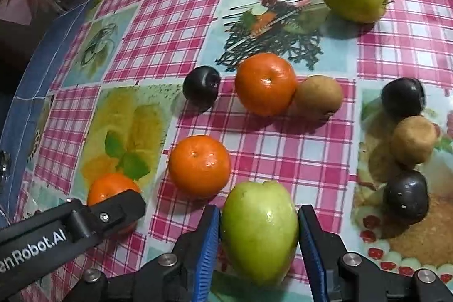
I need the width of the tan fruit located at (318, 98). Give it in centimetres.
2.5 centimetres wide.
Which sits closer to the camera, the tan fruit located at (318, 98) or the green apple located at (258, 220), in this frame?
The green apple is in front.
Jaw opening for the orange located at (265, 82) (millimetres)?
About 34 millimetres across.
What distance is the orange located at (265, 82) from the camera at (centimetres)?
Estimated at 13.2 centimetres.
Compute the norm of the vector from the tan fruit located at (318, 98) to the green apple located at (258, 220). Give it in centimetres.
About 6.8 centimetres.
